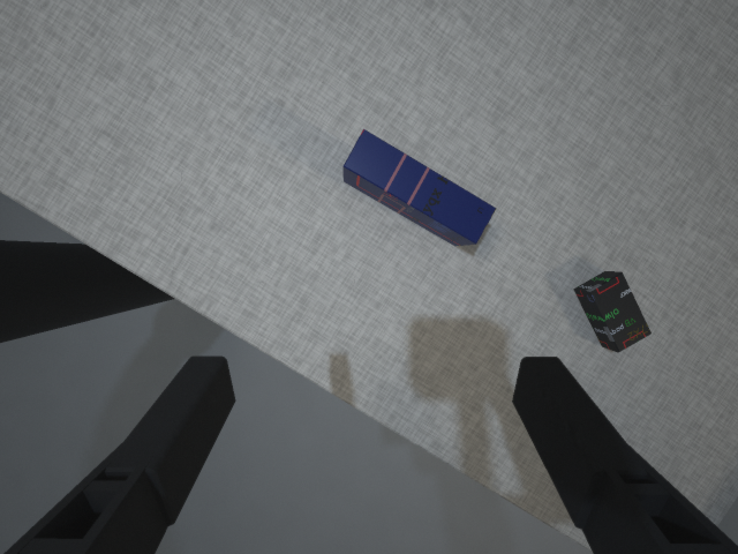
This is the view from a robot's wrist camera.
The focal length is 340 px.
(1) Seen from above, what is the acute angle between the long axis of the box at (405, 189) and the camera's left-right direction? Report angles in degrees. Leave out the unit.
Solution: 29
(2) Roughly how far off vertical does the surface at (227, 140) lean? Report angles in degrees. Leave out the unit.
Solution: 90
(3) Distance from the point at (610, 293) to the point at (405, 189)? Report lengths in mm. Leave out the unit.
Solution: 183
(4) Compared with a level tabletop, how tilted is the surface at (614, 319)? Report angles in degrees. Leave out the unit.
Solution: 0
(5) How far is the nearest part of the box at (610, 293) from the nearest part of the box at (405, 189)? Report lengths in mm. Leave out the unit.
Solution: 104
